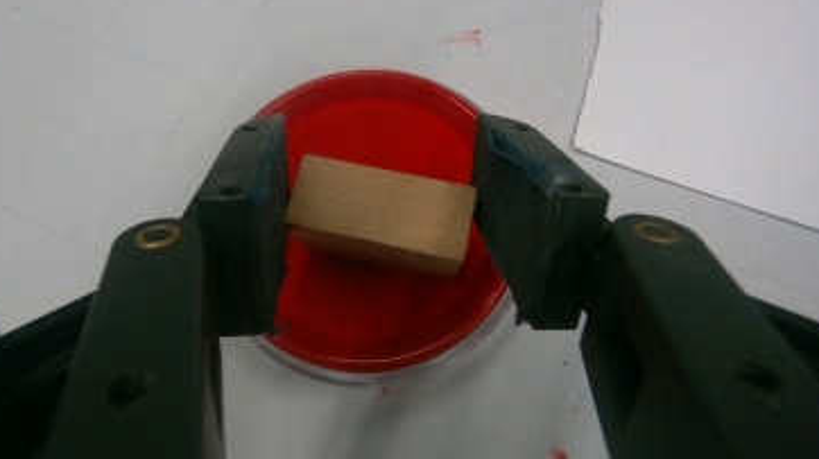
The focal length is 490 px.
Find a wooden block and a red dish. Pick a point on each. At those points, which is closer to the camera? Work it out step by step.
Wooden block: pixel (374, 215), depth ≈ 8.6 cm
Red dish: pixel (369, 319), depth ≈ 11.0 cm
Compare the depths: 8.6 < 11.0
Closer: wooden block
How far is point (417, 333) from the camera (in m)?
0.108
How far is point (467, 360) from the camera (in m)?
0.119
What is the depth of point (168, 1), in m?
0.164
